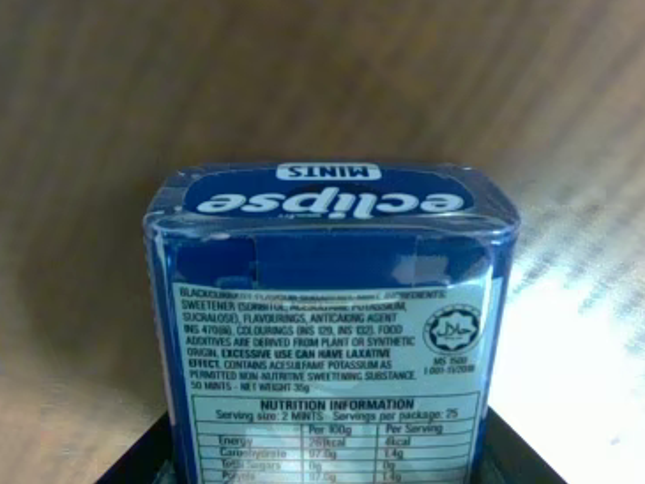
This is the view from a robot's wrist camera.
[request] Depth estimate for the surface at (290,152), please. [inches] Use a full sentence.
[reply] Measured from the camera, the surface at (290,152) is 3.0 in away.
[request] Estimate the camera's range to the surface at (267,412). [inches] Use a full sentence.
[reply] The surface at (267,412) appears at a camera distance of 2.8 in.
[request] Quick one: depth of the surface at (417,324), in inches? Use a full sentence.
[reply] The surface at (417,324) has a depth from the camera of 2.6 in.
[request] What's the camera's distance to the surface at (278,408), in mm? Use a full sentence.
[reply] The surface at (278,408) lies at roughly 70 mm from the camera.
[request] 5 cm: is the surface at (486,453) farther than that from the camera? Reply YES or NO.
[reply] YES
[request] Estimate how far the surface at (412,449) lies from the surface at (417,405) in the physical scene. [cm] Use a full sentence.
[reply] A straight line from the surface at (417,405) to the surface at (412,449) would be 0.7 cm long.
